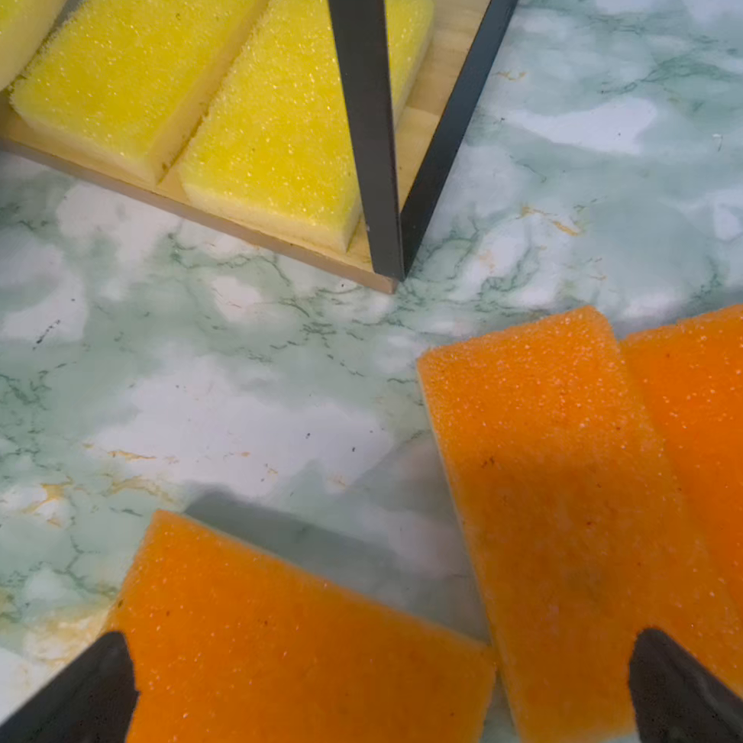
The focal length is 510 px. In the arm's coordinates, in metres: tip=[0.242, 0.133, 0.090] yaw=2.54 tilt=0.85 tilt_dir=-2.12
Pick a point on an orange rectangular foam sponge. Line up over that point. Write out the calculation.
Orange rectangular foam sponge: pixel (311, 710)
Going straight down, the gripper lands at: (387, 630)
Gap right in the image ≈ -0.022 m
Gap up in the image ≈ -0.020 m
Image right, in the arm's axes = (cos(yaw), sin(yaw)) = (cos(2.54), sin(2.54)) = (-0.824, 0.566)
Image up, in the arm's axes = (-sin(yaw), cos(yaw)) = (-0.566, -0.824)
Move = gap right × image right + gap up × image up = -0.022 × (-0.824, 0.566) + (-0.020) × (-0.566, -0.824) = (0.029, 0.004) m
New position = tip + move = (0.242, 0.133) + (0.029, 0.004) = (0.271, 0.137) m
Length of the move = √(0.029² + 0.004²) = 0.029 m
Lined up before the move (within 0.02 m)? 0.029 ≥ 0.02, so no
